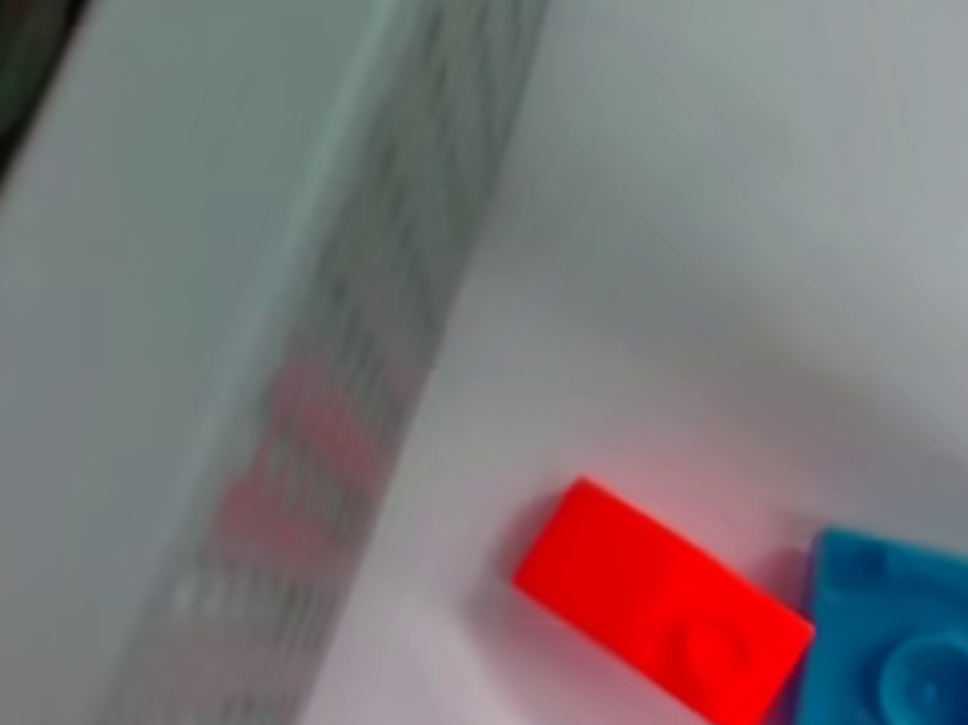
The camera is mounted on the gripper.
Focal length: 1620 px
Q: If a robot mixed up left and right and fetched what it thought was the left one of the red block at x=635, y=584 and the blue block at x=947, y=662 in this image, which would it bring, the red block at x=635, y=584 or the blue block at x=947, y=662?
A: The blue block.
Q: Suppose the picture is mirrored left-to-right. Is the red block at x=635, y=584 then to the right or left of the blue block at x=947, y=662?
A: Right.
